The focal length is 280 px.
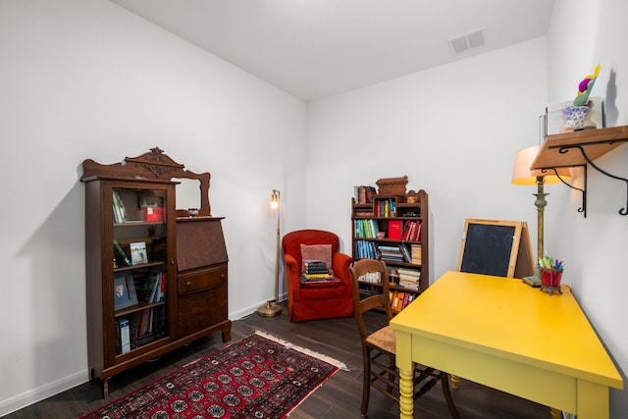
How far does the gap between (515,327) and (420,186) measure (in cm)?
253

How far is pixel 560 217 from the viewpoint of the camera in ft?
7.28

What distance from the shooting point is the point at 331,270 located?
3729 millimetres

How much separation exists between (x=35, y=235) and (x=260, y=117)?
2537 mm

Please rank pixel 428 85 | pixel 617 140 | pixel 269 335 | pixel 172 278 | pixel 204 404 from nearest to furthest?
pixel 617 140 → pixel 204 404 → pixel 172 278 → pixel 269 335 → pixel 428 85

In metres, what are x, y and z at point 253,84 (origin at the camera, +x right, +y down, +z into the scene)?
(-0.77, -1.58, 3.61)

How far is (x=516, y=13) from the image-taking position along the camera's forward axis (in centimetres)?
246

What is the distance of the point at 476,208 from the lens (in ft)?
10.2

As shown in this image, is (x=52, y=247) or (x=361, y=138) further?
(x=361, y=138)

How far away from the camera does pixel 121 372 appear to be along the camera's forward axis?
2.15 meters

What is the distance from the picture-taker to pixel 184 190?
111 inches

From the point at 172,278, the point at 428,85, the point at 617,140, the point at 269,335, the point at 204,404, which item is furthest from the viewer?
the point at 428,85

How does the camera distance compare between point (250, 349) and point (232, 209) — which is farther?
point (232, 209)

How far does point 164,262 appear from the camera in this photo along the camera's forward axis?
2322 mm

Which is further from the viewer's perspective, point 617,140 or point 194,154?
point 194,154

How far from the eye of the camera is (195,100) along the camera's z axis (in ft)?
9.75

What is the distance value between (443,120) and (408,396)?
3.02m

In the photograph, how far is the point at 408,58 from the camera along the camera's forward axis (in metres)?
3.19

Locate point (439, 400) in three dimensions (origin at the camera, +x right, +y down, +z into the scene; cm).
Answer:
(84, 129, 192)

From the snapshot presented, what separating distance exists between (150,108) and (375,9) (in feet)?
7.09

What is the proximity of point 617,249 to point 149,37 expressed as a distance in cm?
347

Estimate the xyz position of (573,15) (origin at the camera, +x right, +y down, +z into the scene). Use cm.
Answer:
(160, -119, 175)

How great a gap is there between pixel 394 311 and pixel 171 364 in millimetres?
2336
